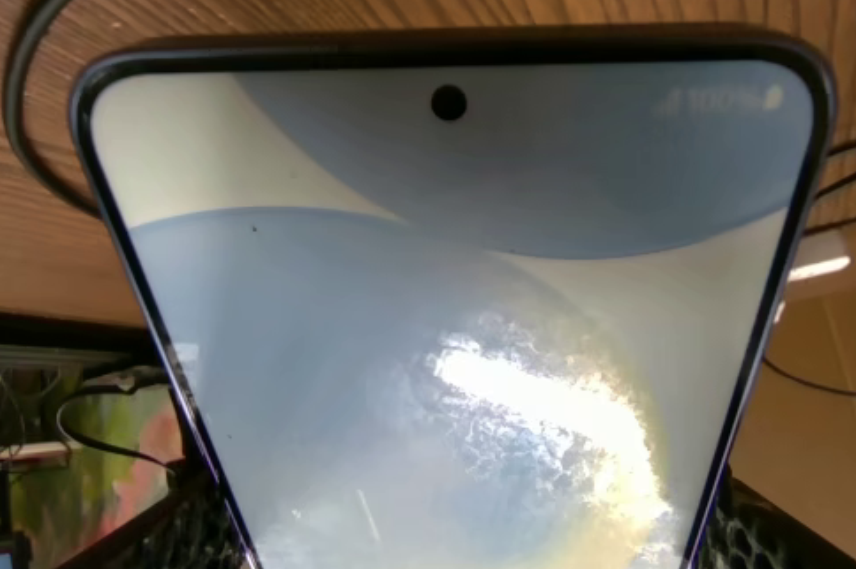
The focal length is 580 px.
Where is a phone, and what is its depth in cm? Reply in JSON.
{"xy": [453, 225], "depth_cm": 6.2}
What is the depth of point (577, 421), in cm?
7.7
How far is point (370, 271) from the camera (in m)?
0.07
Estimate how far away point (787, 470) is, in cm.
80.6
